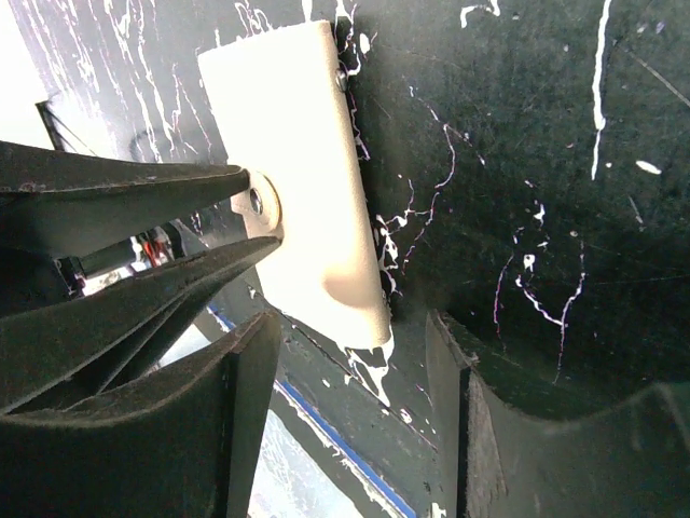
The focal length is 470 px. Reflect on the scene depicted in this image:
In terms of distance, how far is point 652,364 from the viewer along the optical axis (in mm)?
96

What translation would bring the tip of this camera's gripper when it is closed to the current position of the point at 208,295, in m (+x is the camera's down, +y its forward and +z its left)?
(-0.006, 0.026, 0.051)

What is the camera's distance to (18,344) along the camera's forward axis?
0.109 m

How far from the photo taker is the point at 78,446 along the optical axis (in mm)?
48

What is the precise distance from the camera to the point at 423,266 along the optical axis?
0.146m

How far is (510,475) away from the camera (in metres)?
0.059

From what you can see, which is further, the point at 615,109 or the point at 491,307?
the point at 491,307

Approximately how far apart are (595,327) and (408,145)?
0.222 feet

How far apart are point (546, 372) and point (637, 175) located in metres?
0.060

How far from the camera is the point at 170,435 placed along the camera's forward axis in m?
0.069

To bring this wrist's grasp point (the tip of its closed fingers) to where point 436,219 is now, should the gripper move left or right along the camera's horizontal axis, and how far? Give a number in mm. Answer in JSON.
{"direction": "right", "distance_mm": 25}

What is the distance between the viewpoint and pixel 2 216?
0.128m

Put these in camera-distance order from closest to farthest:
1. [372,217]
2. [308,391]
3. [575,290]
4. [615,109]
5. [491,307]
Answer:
[615,109] < [575,290] < [491,307] < [372,217] < [308,391]

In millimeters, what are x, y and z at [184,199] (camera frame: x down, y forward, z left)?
(-21, 170, 56)

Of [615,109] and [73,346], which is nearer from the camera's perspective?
[615,109]

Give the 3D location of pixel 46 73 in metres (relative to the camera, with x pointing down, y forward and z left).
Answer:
(-0.202, 0.528, 0.324)

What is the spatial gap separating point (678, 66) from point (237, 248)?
13.3 centimetres

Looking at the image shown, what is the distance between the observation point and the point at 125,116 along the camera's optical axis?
0.346 meters

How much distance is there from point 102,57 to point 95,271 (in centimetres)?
18.0

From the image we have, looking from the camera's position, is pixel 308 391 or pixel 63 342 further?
pixel 308 391

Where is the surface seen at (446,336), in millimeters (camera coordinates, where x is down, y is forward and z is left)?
(19, 113, -25)

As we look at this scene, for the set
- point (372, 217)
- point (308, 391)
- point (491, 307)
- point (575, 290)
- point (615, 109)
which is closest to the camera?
point (615, 109)

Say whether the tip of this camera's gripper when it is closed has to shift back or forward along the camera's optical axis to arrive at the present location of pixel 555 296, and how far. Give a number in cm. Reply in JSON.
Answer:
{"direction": "back", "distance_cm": 3.9}

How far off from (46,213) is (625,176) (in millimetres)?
146

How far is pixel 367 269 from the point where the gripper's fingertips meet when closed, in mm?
19

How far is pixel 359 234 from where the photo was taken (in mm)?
153

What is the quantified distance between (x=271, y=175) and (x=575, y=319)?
0.110 m
